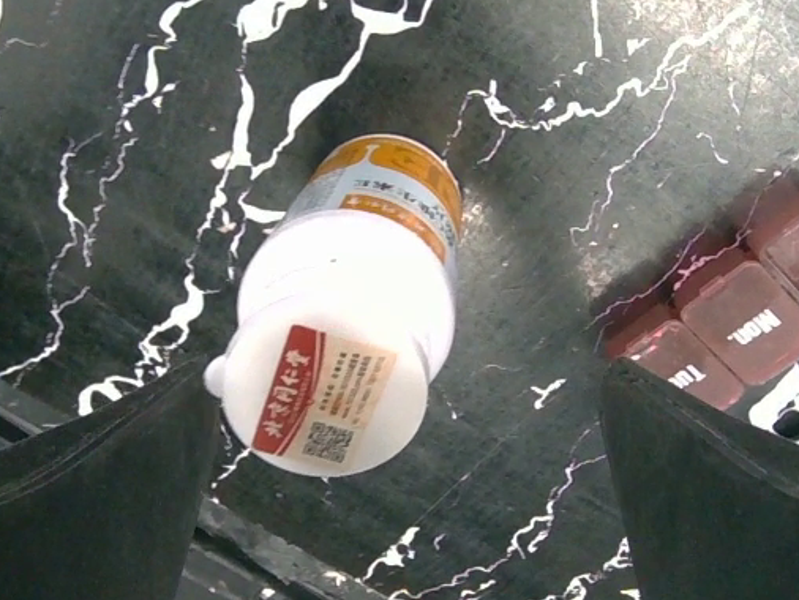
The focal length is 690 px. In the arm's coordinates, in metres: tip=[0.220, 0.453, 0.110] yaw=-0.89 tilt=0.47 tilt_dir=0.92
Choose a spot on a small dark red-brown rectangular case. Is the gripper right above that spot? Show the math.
Small dark red-brown rectangular case: pixel (757, 302)
Going straight down, the gripper lands at: (407, 372)
Error right in the picture ≈ 0.098 m
Error up in the picture ≈ -0.010 m (measured in the arm's xy plane; from this camera angle, the point appears above the landing spot)
Picture right, in the arm's axes = (cos(yaw), sin(yaw)) = (cos(-0.89), sin(-0.89)) = (0.629, -0.777)
Picture up, in the arm's axes = (-sin(yaw), cos(yaw)) = (0.777, 0.629)
Move = error right × picture right + error up × picture up = 0.098 × (0.629, -0.777) + (-0.010) × (0.777, 0.629) = (0.054, -0.082) m
Target = tip + move = (0.220, 0.453) + (0.054, -0.082) = (0.274, 0.371) m
Length of the move = √(0.054² + (-0.082)²) = 0.098 m
Lined up (within 0.02 m)? 0.098 ≥ 0.02, so no
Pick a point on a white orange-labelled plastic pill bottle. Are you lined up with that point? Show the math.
White orange-labelled plastic pill bottle: pixel (338, 326)
Going straight down, the gripper lands at: (407, 372)
Error right in the picture ≈ -0.010 m
Error up in the picture ≈ 0.021 m
Picture right, in the arm's axes = (cos(yaw), sin(yaw)) = (cos(-0.89), sin(-0.89)) = (0.629, -0.777)
Picture up, in the arm's axes = (-sin(yaw), cos(yaw)) = (0.777, 0.629)
Move = error right × picture right + error up × picture up = -0.010 × (0.629, -0.777) + 0.021 × (0.777, 0.629) = (0.010, 0.021) m
Target = tip + move = (0.220, 0.453) + (0.010, 0.021) = (0.230, 0.474) m
Length of the move = √(0.010² + 0.021²) = 0.023 m
Lined up (within 0.02 m)? 0.023 ≥ 0.02, so no
